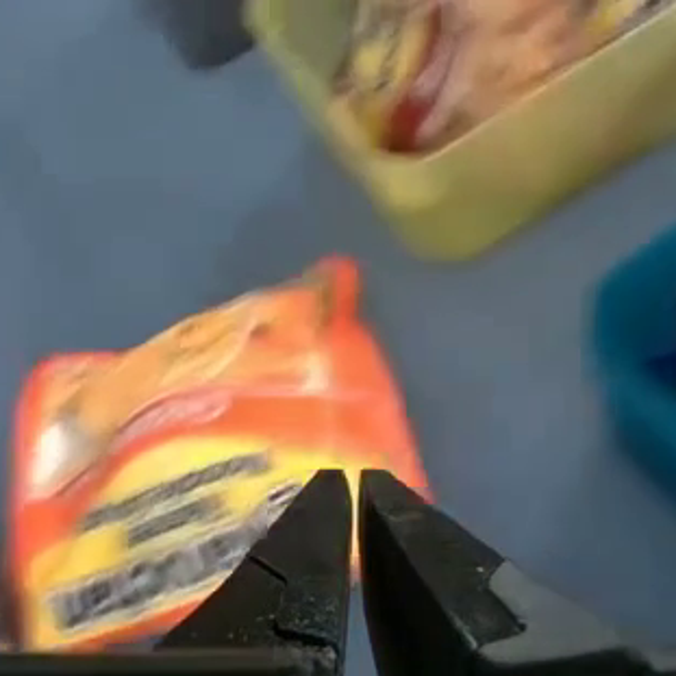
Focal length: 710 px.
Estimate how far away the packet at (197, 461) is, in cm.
23.9
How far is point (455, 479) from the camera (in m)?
0.231
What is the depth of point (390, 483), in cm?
10.0
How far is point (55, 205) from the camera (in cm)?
35.7
